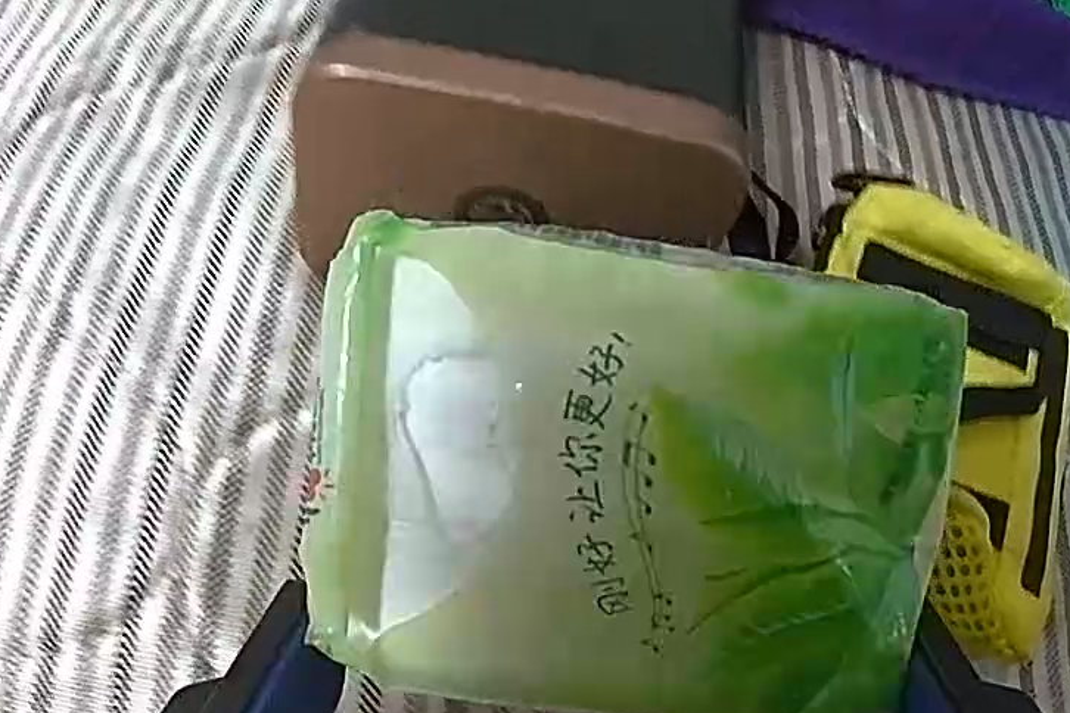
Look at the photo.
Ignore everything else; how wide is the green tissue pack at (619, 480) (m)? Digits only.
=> 0.068
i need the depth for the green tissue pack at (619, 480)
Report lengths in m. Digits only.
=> 0.092
